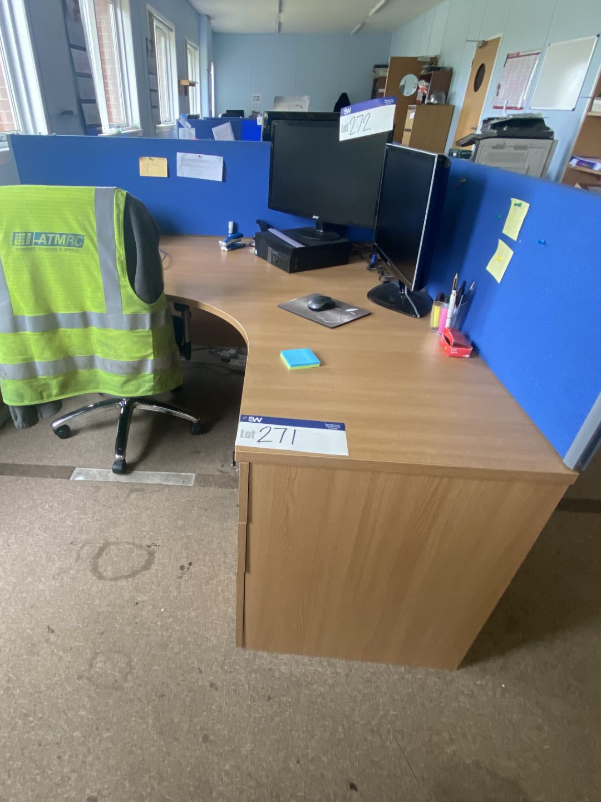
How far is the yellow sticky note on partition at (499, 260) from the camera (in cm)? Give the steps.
Edge pixels: (507, 244), (492, 277)
True span ~ 8.8 cm
Apparent span = sqrt((507 - 492)**2 + (277 - 244)**2) = 36 px
Focal length ~ 450 px
Distance from the camera = focal length * true span / apparent span = 450 * 8.8 / 36 = 110.0 cm
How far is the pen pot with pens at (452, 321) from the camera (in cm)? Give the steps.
Edge pixels: (454, 274), (454, 357)
True span ~ 23.3 cm
Apparent span = 357 - 274 = 83 px
Distance from the camera = focal length * true span / apparent span = 450 * 23.3 / 83 = 126.3 cm
